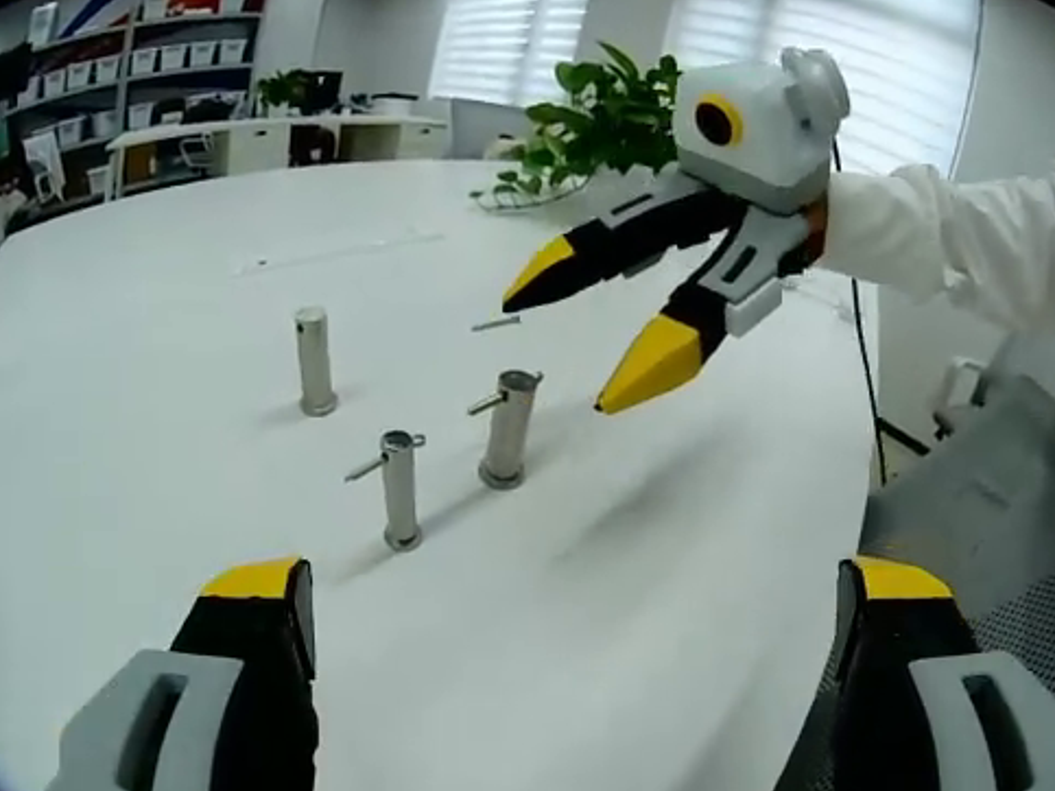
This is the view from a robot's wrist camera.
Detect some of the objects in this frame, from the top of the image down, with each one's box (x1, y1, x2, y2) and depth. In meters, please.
1. green potted plant: [472, 42, 679, 210], 0.739 m
2. white desk: [107, 114, 448, 201], 2.046 m
3. metal cylinder: [295, 306, 336, 417], 0.255 m
4. metal cylinder: [478, 369, 542, 489], 0.244 m
5. metal cylinder: [382, 430, 426, 551], 0.195 m

